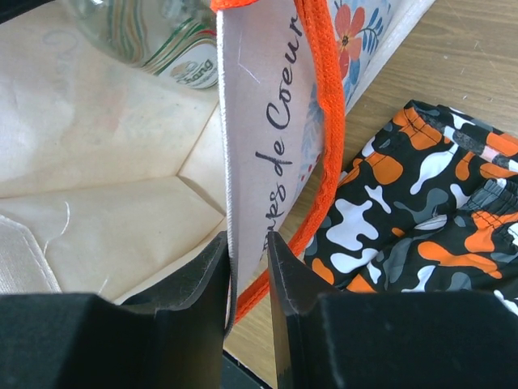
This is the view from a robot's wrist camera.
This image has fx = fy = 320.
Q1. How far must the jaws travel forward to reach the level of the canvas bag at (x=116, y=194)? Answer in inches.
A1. 4 in

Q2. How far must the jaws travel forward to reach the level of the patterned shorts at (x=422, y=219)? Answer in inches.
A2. 3 in

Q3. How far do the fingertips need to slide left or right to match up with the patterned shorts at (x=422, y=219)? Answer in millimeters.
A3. 142 mm to the right

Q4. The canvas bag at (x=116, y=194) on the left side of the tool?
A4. yep

